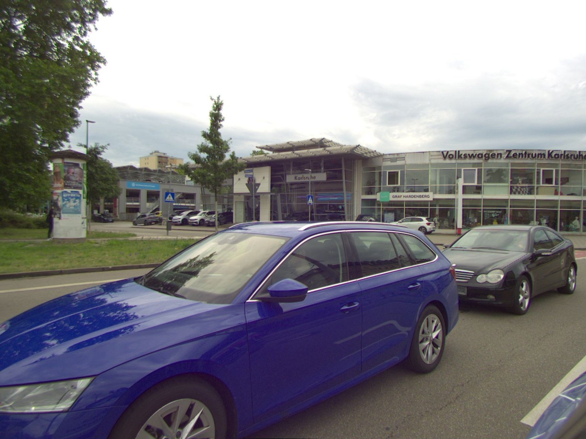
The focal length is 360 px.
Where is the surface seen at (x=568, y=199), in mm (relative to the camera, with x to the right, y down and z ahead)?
(24442, -1681, 33245)

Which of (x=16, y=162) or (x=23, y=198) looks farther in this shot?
(x=16, y=162)

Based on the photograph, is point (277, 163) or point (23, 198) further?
point (277, 163)

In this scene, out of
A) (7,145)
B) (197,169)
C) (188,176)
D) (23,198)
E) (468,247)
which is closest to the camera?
(468,247)

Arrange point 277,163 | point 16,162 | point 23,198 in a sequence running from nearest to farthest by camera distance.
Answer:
point 23,198, point 16,162, point 277,163

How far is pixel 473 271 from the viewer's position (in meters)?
6.00

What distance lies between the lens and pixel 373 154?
3549 centimetres

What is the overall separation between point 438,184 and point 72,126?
31.1 meters

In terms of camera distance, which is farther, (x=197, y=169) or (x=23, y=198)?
(x=23, y=198)

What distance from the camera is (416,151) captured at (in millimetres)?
34252

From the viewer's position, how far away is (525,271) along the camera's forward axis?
6.21 m

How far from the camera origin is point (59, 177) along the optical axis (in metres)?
16.2

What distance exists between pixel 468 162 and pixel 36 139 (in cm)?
3454

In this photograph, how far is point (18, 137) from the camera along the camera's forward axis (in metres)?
19.7

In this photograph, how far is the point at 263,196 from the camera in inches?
1558

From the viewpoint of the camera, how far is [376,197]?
3605 cm

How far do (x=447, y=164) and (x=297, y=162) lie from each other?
1576 cm

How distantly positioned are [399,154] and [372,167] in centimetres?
388

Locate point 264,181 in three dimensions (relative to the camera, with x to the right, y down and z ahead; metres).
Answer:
(-3.14, -3.98, 39.48)

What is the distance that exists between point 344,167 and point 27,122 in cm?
2749

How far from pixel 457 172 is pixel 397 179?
7094mm

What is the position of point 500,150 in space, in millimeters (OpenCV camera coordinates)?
(18137, -5840, 32459)

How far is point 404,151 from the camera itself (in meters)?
34.7
